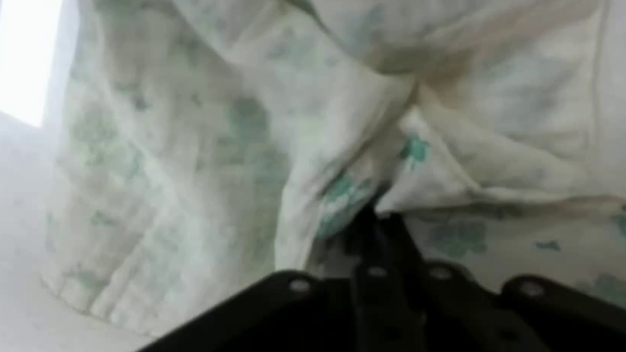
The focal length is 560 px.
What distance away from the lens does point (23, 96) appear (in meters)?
0.176

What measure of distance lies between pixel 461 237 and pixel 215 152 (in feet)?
0.248

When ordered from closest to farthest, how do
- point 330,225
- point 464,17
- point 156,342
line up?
point 156,342 < point 464,17 < point 330,225

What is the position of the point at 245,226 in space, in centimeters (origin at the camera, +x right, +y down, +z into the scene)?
(-2.1, 1.6, 17.3)

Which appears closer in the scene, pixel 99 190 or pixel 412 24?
pixel 412 24

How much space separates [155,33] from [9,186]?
90 mm

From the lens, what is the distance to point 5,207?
0.662 ft

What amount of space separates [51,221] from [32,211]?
15mm

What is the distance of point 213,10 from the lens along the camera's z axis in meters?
0.146

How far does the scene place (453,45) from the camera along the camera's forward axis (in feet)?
0.472

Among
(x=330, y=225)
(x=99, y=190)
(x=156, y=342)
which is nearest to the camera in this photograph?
(x=156, y=342)

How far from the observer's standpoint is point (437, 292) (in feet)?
0.399

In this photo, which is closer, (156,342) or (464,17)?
(156,342)

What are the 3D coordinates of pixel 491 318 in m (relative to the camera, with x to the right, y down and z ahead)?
(0.033, 0.026, 0.105)

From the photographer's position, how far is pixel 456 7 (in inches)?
5.41

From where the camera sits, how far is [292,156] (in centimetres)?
16.2

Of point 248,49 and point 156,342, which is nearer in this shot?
point 156,342

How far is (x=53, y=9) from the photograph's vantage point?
0.521ft

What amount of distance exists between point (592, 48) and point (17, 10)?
0.157 m

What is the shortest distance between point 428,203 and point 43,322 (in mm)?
176

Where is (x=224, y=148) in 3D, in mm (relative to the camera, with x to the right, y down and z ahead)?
(-26, -8, 164)

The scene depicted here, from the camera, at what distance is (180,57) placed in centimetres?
15.6

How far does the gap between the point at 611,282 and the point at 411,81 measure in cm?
8.0
